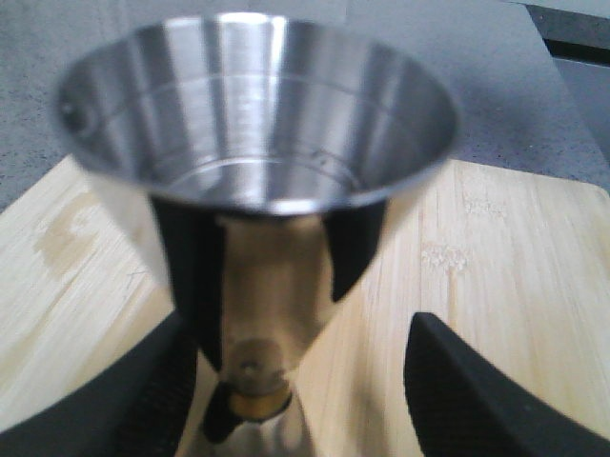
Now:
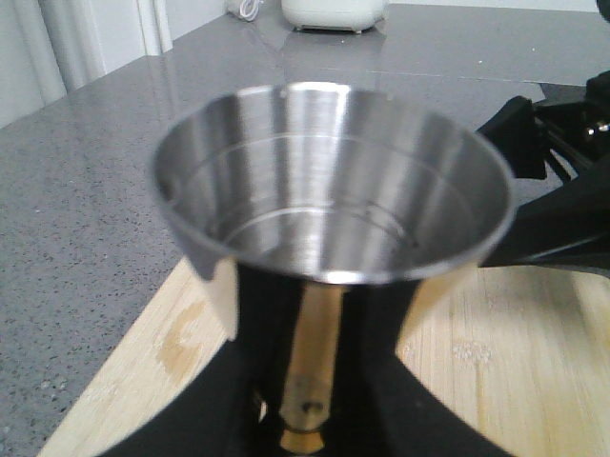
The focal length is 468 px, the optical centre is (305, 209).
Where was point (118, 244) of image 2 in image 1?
[14, 122]
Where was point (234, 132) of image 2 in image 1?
moved
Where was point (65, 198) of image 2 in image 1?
out of view
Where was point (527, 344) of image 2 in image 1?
[510, 251]
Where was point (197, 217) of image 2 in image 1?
moved
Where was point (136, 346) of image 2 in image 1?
[9, 230]
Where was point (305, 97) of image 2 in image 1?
moved
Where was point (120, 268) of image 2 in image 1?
[12, 148]
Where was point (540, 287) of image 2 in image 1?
[527, 192]
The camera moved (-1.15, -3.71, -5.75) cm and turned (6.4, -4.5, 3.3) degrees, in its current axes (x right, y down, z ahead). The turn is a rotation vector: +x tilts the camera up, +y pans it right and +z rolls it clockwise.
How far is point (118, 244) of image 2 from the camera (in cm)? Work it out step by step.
In image 1: (14, 122)
Lens distortion: small
With the camera's turn undone = (14, 122) rotated by (-6.4, 4.5, -3.3) degrees = (63, 193)
Disparity in x = 63 - 118 = -55 px
Pixels from centre = 63 - 305 = -242 px
Depth = (focal length * move right - pixels from centre * move ahead) / disparity = (468 * (-1.15) - (-242) * (-5.75)) / (-55) = (-538.2 - 1391.5) / (-55) = -1929.7 / (-55) = 35.1 cm
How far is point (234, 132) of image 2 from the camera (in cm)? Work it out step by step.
In image 1: it moved, so can't triangulate
Depth ~ 8.1 cm
